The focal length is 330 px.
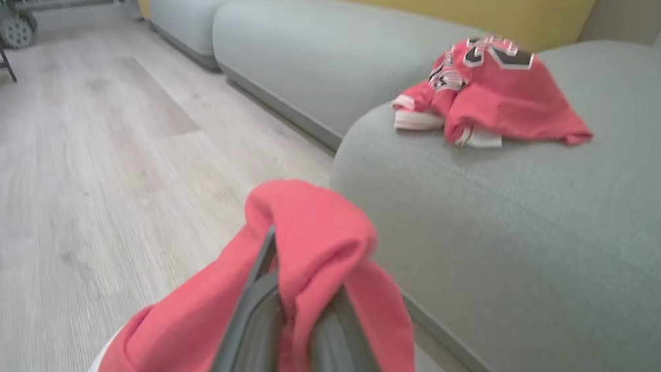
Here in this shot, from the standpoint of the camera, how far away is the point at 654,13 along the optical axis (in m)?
0.996

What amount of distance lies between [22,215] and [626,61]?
1.612 m

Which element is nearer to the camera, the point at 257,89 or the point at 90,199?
the point at 90,199

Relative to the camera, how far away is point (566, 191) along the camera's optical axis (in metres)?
0.394

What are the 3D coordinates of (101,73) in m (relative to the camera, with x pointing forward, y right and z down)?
(1.704, -1.290, -0.636)

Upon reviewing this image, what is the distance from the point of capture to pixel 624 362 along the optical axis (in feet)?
1.077

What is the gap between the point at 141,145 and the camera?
111.0 centimetres

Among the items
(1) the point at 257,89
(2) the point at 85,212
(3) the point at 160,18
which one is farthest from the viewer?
(3) the point at 160,18

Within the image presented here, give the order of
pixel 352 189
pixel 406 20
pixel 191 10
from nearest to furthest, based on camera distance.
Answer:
pixel 352 189
pixel 406 20
pixel 191 10

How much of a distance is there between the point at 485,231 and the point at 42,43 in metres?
3.245

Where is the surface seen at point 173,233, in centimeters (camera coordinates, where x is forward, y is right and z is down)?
(77.9, -39.4, 11.8)

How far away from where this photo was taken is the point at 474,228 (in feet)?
1.354

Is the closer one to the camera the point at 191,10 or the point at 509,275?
the point at 509,275

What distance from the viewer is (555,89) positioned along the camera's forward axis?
419mm

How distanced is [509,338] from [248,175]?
787mm

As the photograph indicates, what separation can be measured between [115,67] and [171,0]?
523 millimetres

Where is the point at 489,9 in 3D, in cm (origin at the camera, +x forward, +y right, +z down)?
(109.6, 52.1, -58.0)

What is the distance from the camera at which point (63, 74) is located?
1.700m

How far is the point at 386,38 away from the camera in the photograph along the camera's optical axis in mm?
918

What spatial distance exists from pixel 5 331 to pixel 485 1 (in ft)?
5.071

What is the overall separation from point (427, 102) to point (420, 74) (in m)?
0.375

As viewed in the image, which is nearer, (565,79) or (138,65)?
(565,79)

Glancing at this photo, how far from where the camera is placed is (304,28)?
3.462ft
